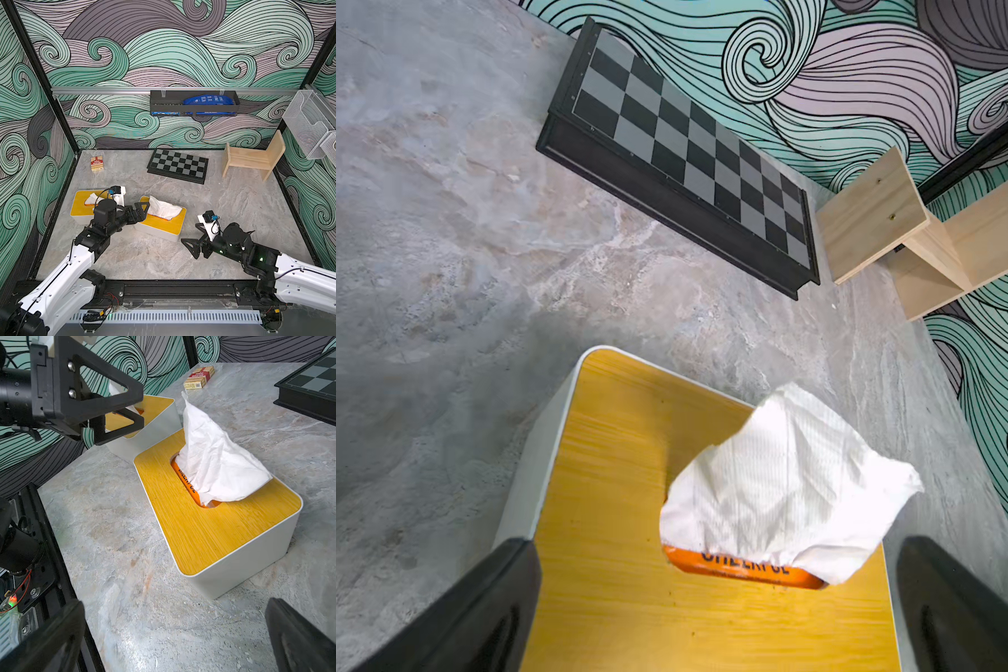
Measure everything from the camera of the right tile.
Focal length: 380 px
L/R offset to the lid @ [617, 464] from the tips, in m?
Left by 0.041 m.
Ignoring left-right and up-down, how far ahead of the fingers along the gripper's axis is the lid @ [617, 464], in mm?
55 mm.
